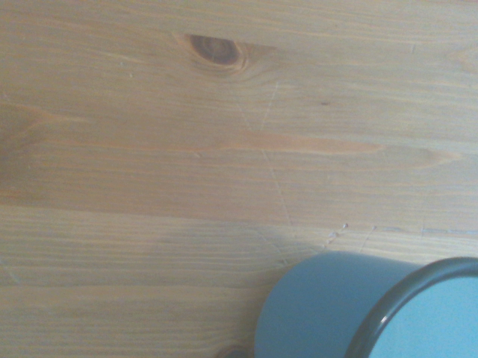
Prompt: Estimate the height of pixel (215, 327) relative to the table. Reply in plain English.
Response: Relative to the table, the height of pixel (215, 327) is 0.0 inches.

